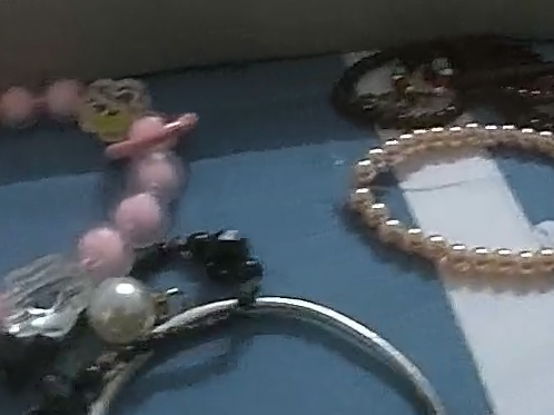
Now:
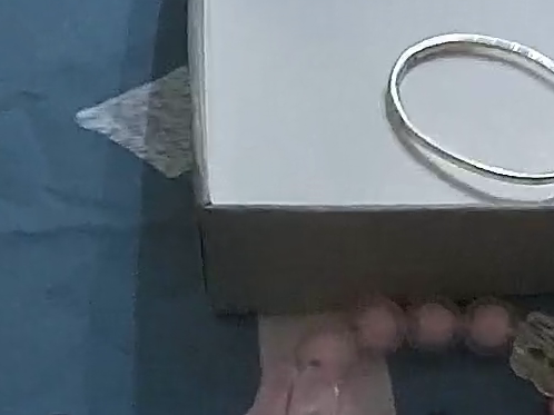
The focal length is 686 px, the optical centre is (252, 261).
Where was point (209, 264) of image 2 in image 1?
out of view
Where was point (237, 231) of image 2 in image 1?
out of view
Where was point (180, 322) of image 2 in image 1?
out of view
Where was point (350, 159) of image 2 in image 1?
hidden
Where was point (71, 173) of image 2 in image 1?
out of view
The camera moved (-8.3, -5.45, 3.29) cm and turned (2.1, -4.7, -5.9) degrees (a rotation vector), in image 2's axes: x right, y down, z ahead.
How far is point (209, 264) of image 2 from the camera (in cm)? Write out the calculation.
Same point in image 1: out of view, so can't triangulate
Depth by eye ≈ 13.7 cm
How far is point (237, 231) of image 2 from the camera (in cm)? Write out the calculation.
Same point in image 1: out of view, so can't triangulate
Depth by eye ≈ 12.9 cm
